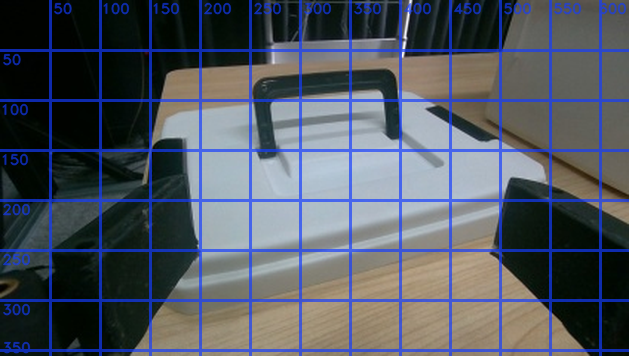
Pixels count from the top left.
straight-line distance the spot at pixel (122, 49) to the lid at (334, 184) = 131.8 cm
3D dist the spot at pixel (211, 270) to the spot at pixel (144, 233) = 8.0 cm
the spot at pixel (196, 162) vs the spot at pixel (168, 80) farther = the spot at pixel (168, 80)
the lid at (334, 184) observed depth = 19.3 cm
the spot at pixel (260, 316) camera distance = 14.4 cm
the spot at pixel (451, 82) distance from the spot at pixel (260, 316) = 43.3 cm
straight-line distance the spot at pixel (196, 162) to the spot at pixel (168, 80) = 27.7 cm
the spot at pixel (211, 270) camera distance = 14.4 cm
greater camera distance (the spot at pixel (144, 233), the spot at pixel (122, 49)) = the spot at pixel (122, 49)
